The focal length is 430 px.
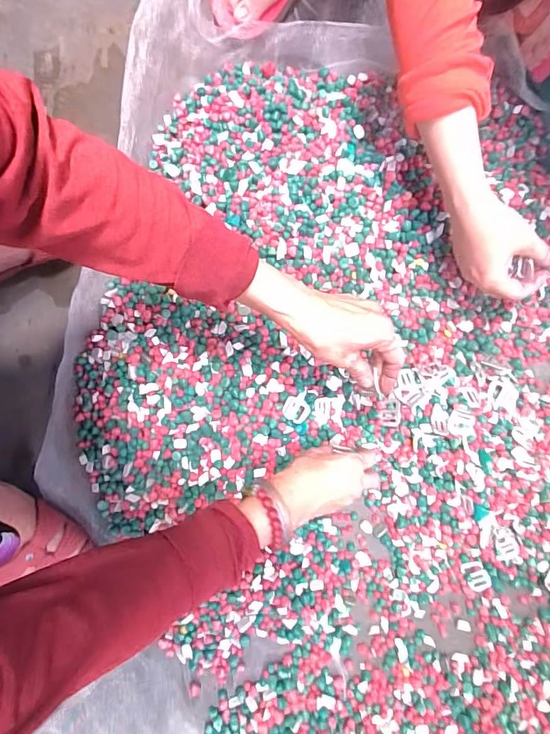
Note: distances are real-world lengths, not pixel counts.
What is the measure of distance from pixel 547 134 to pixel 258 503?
587 millimetres

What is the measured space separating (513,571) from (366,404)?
26.2 centimetres

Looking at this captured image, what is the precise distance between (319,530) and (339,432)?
0.377ft

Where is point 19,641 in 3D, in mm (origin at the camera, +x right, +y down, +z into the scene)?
(-148, 158, 247)

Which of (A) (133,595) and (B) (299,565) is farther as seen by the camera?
(B) (299,565)

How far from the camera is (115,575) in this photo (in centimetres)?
29.5

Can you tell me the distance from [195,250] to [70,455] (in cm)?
32.2

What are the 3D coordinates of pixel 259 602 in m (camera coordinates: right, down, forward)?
(-0.017, 0.263, 0.478)

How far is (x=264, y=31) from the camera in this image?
525 millimetres

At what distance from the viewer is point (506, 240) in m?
0.40

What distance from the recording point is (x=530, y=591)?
506 millimetres

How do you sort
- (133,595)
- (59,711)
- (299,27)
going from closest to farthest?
(133,595), (59,711), (299,27)

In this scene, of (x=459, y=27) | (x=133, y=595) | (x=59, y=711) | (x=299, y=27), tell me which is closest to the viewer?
(x=133, y=595)

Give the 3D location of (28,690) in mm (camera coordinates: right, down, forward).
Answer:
(-136, 179, 237)

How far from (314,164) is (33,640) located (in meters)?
0.53

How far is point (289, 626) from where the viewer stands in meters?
0.48

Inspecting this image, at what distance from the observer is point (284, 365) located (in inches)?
18.99

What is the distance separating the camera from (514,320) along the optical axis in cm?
52.5

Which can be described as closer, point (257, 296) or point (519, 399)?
point (257, 296)

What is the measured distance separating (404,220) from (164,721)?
0.61 m

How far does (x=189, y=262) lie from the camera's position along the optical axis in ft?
1.00

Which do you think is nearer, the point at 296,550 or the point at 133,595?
the point at 133,595

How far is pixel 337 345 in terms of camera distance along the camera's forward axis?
346 millimetres
